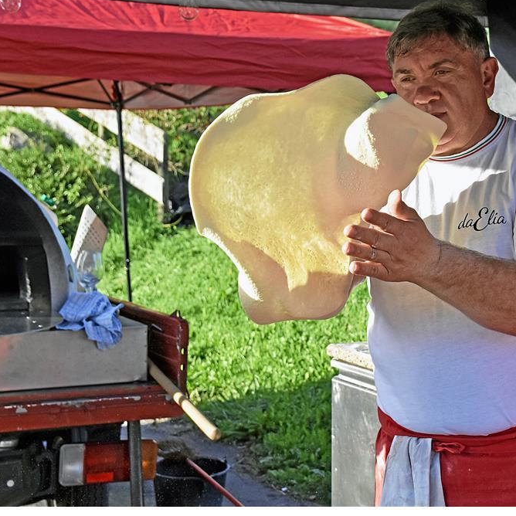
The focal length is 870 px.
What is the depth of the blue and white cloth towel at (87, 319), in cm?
308.0
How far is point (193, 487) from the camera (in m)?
3.996
